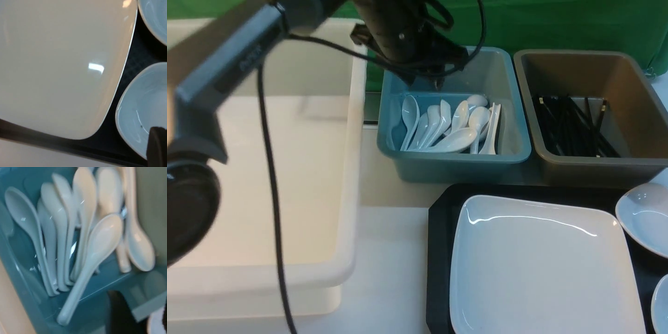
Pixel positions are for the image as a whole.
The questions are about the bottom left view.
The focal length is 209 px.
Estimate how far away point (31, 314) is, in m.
0.20
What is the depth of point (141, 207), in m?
0.30
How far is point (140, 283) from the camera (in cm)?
27.6
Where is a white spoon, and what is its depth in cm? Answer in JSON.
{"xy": [99, 243], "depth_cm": 27.5}
